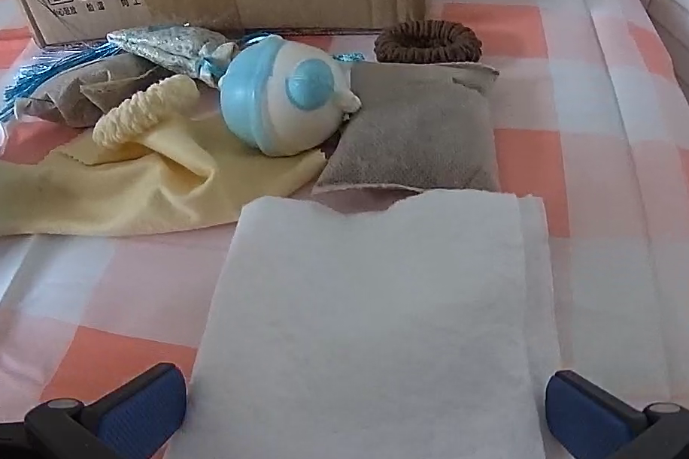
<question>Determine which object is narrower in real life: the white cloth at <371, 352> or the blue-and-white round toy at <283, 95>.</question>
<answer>The blue-and-white round toy</answer>
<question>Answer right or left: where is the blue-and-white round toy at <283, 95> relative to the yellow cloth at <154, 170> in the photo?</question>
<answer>Right</answer>
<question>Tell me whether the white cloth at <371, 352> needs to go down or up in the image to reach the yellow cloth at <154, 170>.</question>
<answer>Up</answer>
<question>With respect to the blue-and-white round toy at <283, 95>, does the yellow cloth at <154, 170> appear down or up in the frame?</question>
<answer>Down</answer>
